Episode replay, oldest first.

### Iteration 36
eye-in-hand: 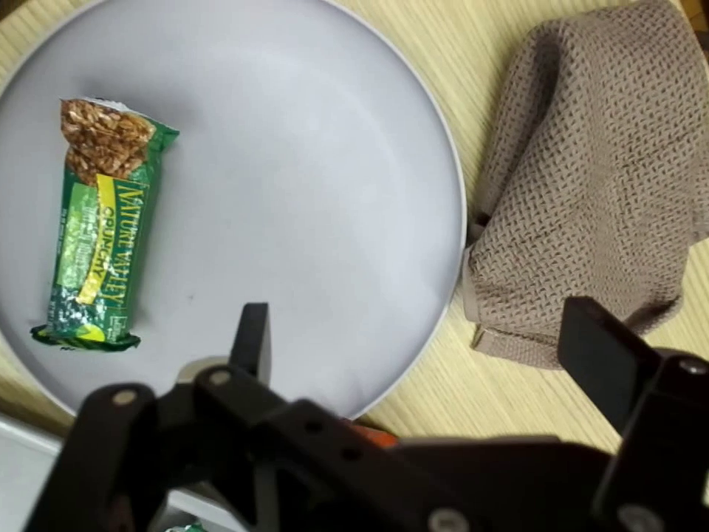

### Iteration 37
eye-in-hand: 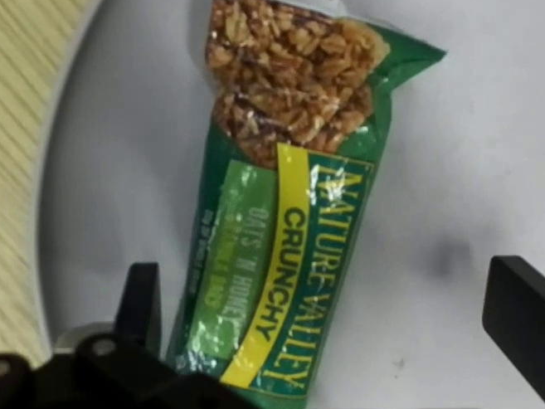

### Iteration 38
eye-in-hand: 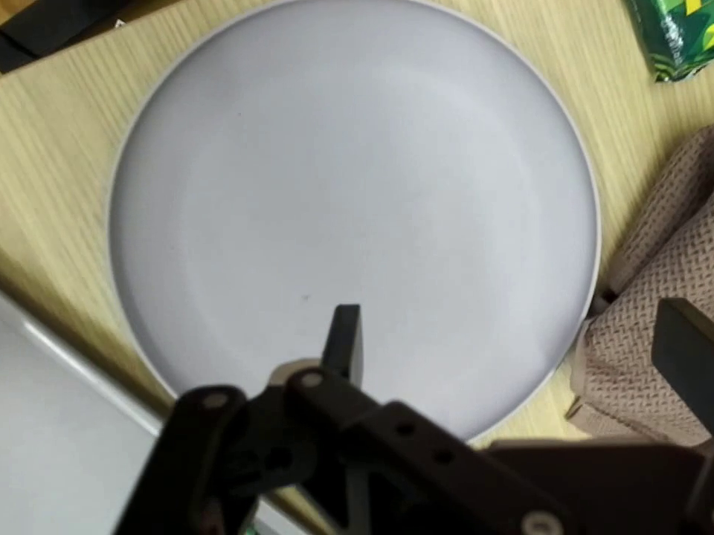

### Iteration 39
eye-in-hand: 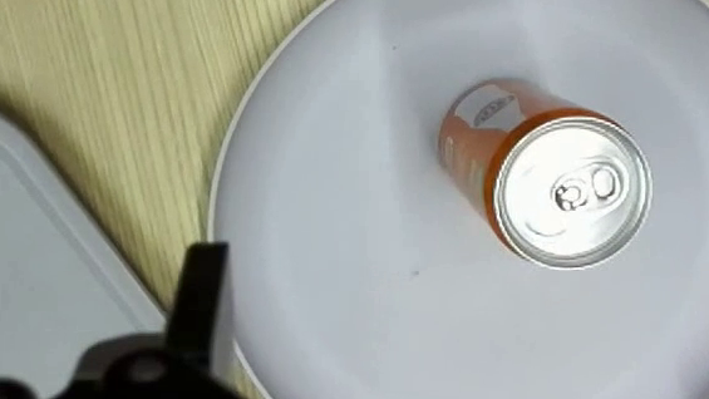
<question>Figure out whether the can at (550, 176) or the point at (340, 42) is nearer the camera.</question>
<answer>the can at (550, 176)</answer>
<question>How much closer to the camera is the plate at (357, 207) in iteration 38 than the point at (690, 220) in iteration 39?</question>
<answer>13.2 centimeters</answer>
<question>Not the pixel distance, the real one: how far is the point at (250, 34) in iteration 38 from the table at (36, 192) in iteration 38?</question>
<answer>14.0 centimeters</answer>
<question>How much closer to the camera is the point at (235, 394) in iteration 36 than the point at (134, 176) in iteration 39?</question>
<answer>30.6 centimeters</answer>
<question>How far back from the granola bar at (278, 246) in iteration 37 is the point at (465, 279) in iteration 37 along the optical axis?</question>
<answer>3.3 centimeters</answer>
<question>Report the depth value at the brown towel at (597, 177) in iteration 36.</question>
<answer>29.1 centimeters</answer>
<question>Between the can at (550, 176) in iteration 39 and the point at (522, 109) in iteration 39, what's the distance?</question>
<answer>3.1 centimeters</answer>
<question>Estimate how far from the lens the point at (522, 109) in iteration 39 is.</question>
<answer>33.2 centimeters</answer>
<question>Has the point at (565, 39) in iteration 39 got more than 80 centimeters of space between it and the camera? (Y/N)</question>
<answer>N</answer>
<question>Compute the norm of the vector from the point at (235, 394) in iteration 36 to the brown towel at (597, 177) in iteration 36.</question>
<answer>25.0 centimeters</answer>
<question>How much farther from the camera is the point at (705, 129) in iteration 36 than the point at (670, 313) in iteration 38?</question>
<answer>15.2 centimeters</answer>
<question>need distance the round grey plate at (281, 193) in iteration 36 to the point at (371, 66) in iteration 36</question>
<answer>8.4 centimeters</answer>
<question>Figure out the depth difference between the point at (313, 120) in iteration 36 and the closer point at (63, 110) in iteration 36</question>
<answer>4.3 centimeters</answer>
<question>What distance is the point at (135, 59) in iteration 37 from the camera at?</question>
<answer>16.1 centimeters</answer>
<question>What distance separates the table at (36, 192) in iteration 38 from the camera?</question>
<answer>30.1 centimeters</answer>
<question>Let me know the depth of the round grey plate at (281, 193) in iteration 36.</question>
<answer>30.0 centimeters</answer>
